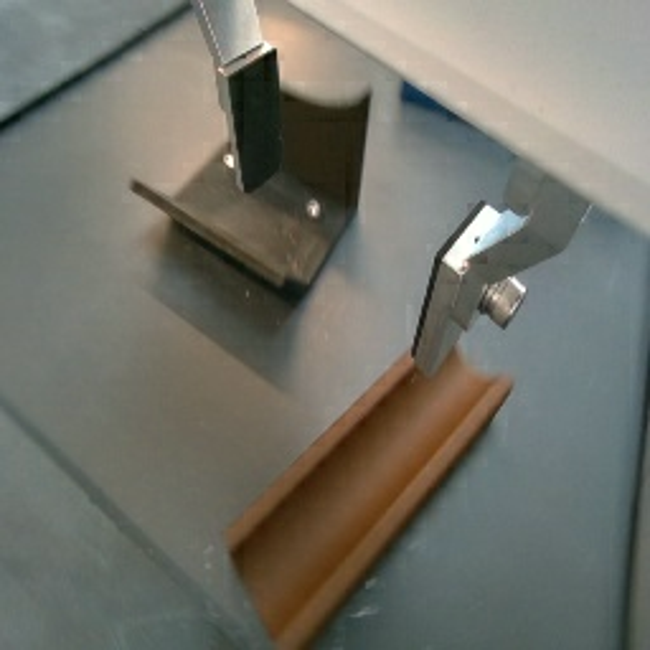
From where the camera stands, is the surface at <394, 90> or the surface at <531, 313> closer?
surface at <531, 313>
From where the camera stands, is the surface at <430, 265> or the surface at <547, 143> closer?
surface at <547, 143>
From where the camera stands, is the surface at <123, 201> or the surface at <595, 184> closer?
surface at <595, 184>
I need to know if the surface at <255, 564> is closer than 9 centimetres to the camera.
No.
Determine the distance from the surface at <430, 265> to the surface at <531, 313>. [cm] Leave out the unit.
7
The surface at <547, 143> and the surface at <255, 564>: distance? [cm] Leave out the unit.
16
